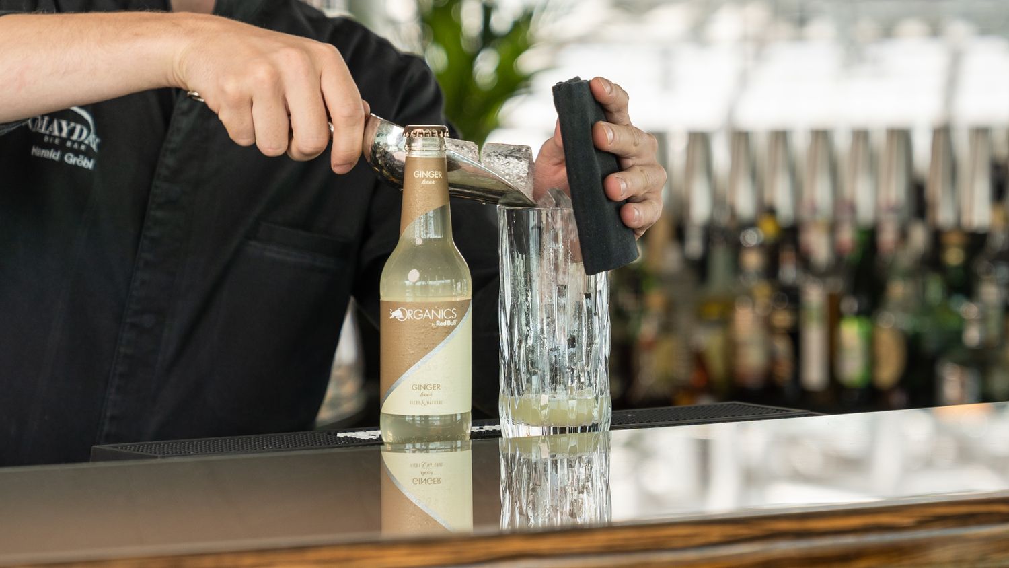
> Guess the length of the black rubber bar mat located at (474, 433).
56.4 cm
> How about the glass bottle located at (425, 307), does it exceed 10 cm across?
No
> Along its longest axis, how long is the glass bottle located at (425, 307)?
22.5 cm
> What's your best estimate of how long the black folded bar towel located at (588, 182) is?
14.5 cm
